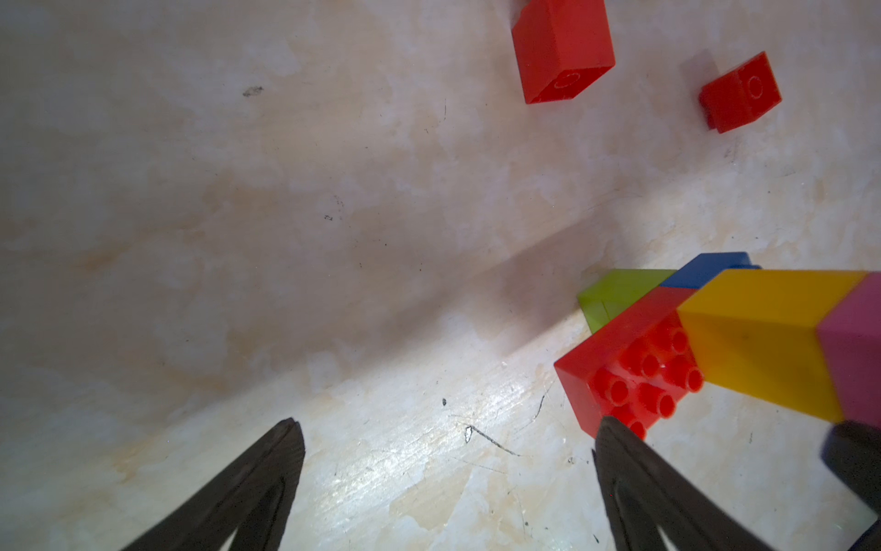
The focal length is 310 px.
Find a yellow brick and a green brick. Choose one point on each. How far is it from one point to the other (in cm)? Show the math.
Yellow brick: at (750, 318), depth ≈ 9.9 cm
Green brick: at (622, 285), depth ≈ 16.5 cm
Offset in the image plane ≈ 0.7 cm
Depth offset = 16.5 - 9.9 = 6.6 cm
Total distance = √(offset in the image plane² + depth offset²) = √(0.7² + 6.6²) = 6.6 cm
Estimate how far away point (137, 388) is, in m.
0.119
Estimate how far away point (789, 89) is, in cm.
23.5
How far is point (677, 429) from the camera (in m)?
0.197
